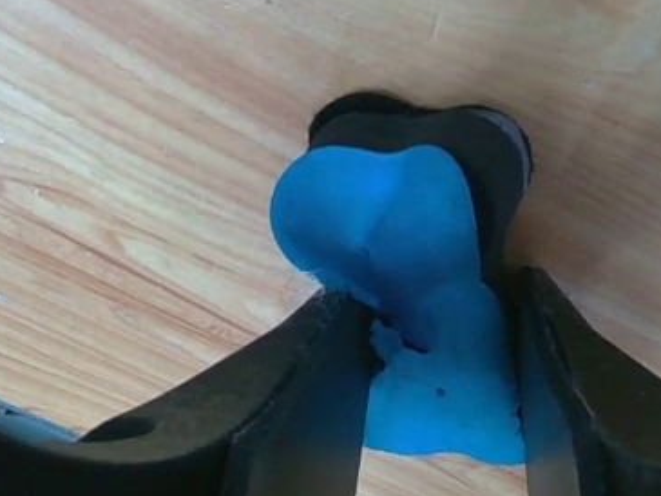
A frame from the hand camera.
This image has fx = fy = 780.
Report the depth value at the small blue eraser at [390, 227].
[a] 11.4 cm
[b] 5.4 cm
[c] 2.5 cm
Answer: a
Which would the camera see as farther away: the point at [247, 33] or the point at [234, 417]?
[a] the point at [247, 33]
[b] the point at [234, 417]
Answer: a
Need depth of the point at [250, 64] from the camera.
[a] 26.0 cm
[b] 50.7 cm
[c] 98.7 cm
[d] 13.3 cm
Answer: d
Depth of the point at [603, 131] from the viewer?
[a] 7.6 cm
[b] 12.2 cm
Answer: b
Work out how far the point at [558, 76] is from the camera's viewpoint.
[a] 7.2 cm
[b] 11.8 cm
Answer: b
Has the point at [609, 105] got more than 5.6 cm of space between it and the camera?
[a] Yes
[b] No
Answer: a
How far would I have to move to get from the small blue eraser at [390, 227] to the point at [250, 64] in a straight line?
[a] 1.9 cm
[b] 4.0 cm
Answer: b
